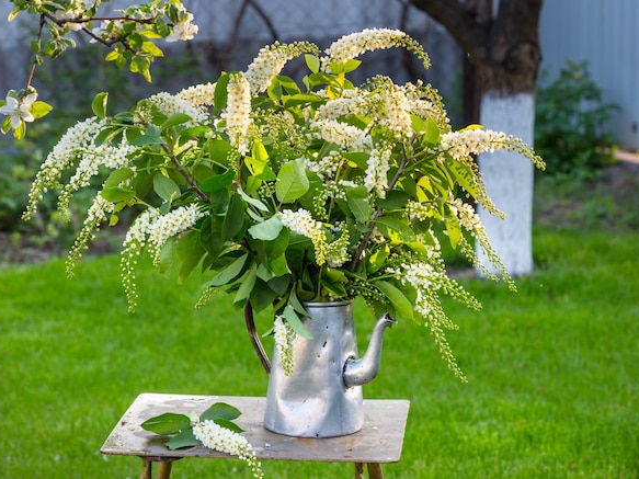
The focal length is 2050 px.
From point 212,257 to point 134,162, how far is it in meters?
0.26

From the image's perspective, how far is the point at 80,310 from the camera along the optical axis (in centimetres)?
949

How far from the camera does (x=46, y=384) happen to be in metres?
7.90

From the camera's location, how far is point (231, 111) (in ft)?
12.1

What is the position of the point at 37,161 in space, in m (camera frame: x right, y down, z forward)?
(-1.73, -0.48, 12.60)

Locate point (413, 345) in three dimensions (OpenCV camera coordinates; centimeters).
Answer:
(39, 44, 852)

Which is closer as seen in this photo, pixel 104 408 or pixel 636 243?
pixel 104 408

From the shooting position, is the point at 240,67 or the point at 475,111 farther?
the point at 240,67

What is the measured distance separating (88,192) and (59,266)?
200cm

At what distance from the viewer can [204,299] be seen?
4.14 metres

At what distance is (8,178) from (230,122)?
8677 mm

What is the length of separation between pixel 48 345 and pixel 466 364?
1.81 meters

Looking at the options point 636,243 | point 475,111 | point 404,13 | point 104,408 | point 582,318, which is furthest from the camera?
point 404,13

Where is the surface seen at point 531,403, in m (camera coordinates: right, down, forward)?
(0.76, 0.59, 7.33)

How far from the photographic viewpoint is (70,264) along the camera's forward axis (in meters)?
4.16

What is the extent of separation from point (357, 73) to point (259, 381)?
29.1 feet

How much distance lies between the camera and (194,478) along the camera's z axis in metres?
6.41

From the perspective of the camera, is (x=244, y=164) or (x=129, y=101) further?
(x=129, y=101)

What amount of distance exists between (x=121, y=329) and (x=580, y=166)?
227 inches

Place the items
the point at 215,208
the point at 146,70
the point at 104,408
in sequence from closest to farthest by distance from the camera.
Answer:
1. the point at 215,208
2. the point at 146,70
3. the point at 104,408

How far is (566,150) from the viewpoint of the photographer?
14584mm

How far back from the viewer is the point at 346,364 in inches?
156

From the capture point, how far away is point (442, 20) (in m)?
9.54
